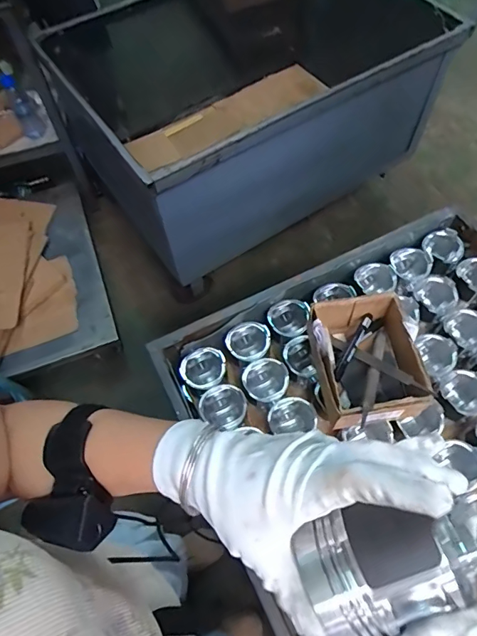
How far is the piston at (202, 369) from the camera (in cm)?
84.1
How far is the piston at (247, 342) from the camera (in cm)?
86.1
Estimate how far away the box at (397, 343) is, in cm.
75.6
